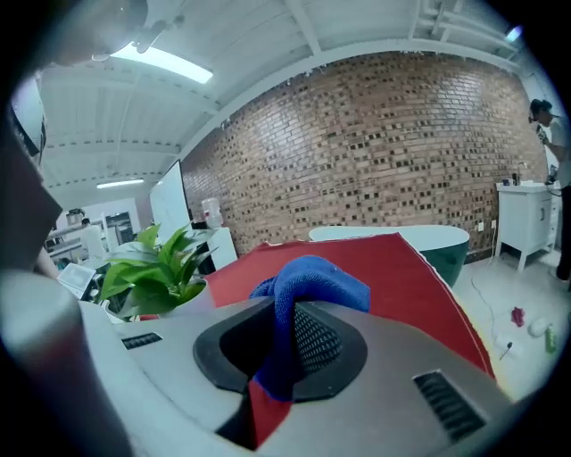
Locate the blue cloth with one point.
column 308, row 286

